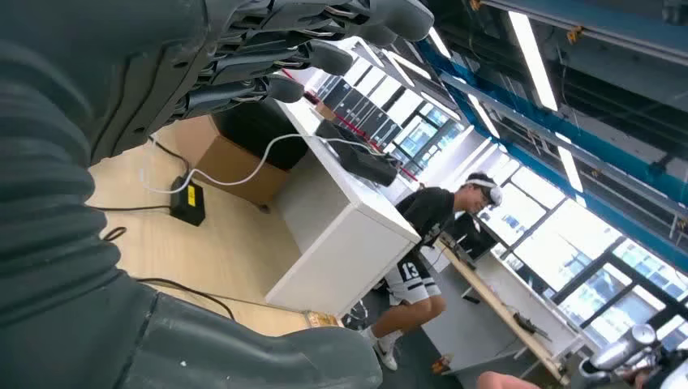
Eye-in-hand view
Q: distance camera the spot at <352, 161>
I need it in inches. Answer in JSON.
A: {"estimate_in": 28}
